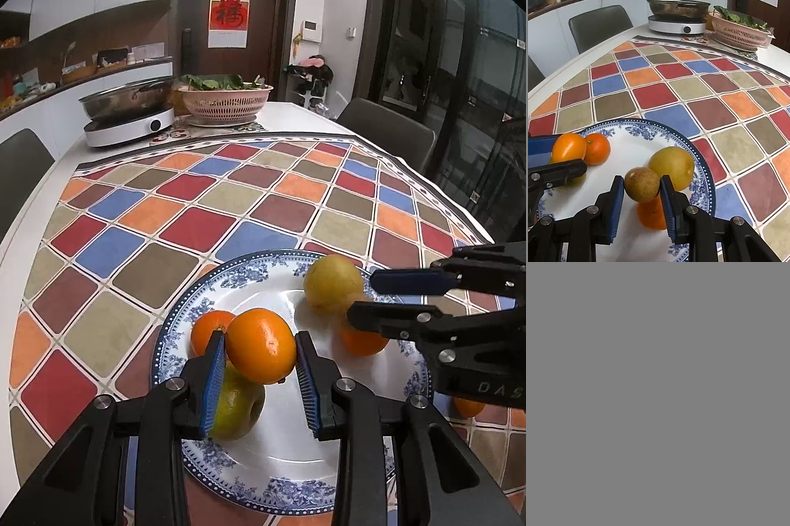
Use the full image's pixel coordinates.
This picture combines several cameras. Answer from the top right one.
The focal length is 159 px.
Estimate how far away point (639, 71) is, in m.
0.34
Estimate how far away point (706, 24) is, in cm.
48.2
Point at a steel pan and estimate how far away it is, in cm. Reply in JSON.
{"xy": [674, 9], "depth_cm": 41.3}
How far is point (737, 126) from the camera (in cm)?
21.9
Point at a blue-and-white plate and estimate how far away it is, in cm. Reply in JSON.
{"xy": [629, 130], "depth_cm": 22.0}
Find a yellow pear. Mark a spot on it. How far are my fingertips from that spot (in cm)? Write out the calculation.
Where the fingertips would meet: pixel (643, 181), depth ~ 12.9 cm
Yellow pear: pixel (671, 167), depth ~ 14.2 cm
Forward = object depth - fingertip depth = 14.2 - 12.9 = 1.3 cm
Right of the fingertips ~ 2.7 cm
Down from the fingertips ~ -0.9 cm
Distance = sqrt(forward**2 + right**2 + down**2) = sqrt(1.3**2 + 2.7**2 + (-0.9)**2) = 3.1 cm
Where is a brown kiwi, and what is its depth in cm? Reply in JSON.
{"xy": [642, 184], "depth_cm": 10.3}
